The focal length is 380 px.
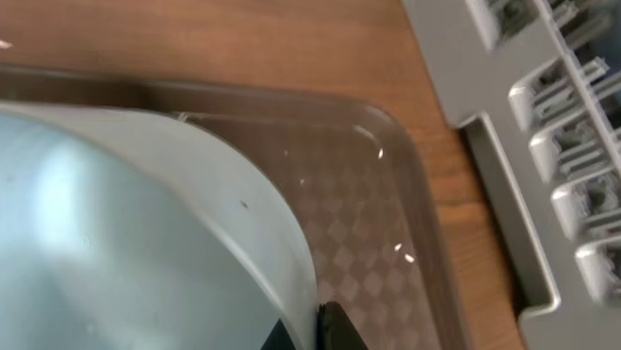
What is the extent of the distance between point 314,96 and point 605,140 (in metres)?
0.184

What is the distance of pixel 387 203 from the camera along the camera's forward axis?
0.265 metres

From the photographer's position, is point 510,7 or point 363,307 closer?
point 363,307

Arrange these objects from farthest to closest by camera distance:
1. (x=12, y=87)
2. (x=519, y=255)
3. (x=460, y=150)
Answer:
(x=460, y=150) → (x=519, y=255) → (x=12, y=87)

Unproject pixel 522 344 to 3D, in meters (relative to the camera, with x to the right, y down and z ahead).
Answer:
(0.154, 0.123, 0.271)

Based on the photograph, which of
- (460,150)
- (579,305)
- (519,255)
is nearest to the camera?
(579,305)

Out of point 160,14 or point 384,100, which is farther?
point 384,100

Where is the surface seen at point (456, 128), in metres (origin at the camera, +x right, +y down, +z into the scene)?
(0.123, -0.039, 0.323)

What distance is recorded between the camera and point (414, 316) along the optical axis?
23.9cm

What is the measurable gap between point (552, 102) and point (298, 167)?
0.587ft

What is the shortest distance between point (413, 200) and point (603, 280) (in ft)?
0.414

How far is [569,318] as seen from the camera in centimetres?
24.4

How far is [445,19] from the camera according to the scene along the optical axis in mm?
329

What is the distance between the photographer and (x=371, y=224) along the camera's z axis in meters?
0.253

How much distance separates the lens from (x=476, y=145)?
0.314m

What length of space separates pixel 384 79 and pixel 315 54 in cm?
6.3

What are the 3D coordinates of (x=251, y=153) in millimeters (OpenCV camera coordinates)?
(-36, -13, 235)

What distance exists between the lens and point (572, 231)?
0.806 ft

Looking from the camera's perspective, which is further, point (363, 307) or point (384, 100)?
point (384, 100)

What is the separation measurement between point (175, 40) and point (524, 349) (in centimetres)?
32.2

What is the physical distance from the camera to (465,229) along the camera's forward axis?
291mm

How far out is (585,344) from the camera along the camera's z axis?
23.6 centimetres

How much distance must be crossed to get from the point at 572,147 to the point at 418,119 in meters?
0.110
